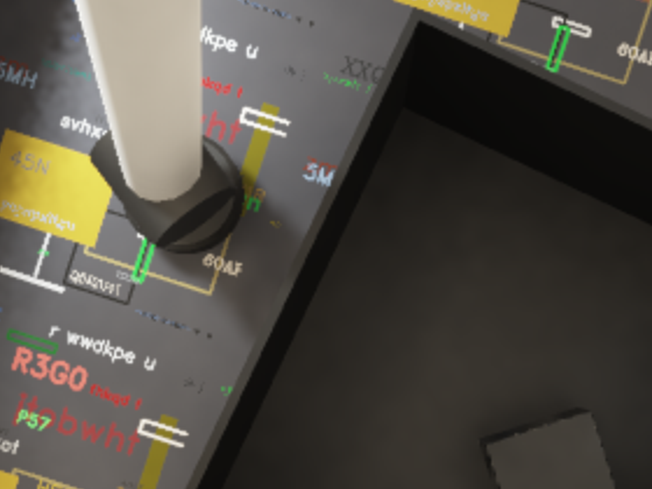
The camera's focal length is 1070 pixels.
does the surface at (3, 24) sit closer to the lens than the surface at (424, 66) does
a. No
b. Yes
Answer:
a.
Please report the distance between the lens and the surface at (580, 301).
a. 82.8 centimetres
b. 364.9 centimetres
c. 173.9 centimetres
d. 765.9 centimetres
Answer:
a.
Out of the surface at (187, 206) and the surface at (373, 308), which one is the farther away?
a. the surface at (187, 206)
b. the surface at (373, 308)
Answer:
b.
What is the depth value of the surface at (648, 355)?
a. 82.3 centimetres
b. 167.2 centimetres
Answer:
a.
